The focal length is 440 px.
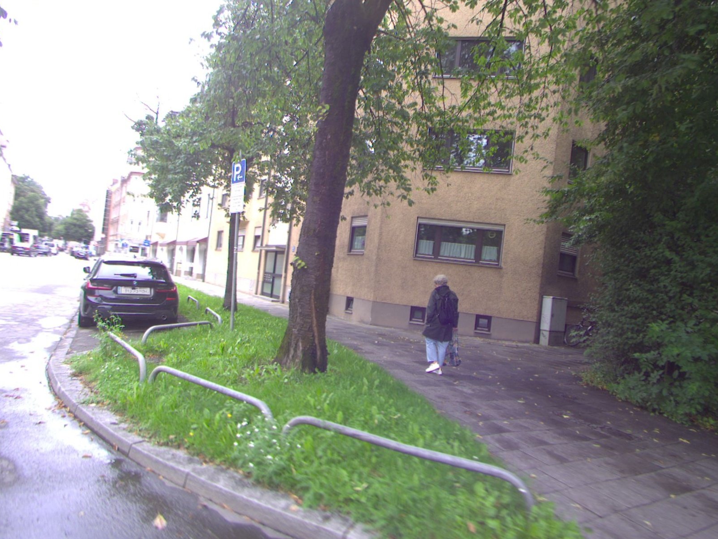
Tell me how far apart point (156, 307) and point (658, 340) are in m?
8.84

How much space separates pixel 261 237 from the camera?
23.1m

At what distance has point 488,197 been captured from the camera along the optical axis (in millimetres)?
13566

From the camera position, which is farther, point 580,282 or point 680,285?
point 580,282

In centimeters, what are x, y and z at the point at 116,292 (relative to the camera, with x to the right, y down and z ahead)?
(-456, 42, 839)

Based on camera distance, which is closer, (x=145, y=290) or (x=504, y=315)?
(x=145, y=290)

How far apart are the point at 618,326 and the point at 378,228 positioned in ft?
26.3

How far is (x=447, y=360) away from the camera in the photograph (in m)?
7.51

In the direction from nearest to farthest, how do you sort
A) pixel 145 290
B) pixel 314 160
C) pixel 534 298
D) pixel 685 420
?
1. pixel 314 160
2. pixel 685 420
3. pixel 145 290
4. pixel 534 298

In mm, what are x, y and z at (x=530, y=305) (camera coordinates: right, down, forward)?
(5115, 1028, 13144)

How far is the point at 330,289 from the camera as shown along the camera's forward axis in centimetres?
558

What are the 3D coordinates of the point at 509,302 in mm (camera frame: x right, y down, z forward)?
(4517, 951, 13284)

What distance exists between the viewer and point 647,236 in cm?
701

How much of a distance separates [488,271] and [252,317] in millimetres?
7118

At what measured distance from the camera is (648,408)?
251 inches

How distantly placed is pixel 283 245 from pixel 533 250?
38.8ft

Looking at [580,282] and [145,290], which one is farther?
[580,282]

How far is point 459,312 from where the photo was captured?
7.45 meters

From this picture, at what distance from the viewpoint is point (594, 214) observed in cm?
907

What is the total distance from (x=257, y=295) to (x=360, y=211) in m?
9.65

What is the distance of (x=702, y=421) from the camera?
588 centimetres

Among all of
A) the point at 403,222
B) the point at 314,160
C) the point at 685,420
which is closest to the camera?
the point at 314,160

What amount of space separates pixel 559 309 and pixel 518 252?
79.6 inches
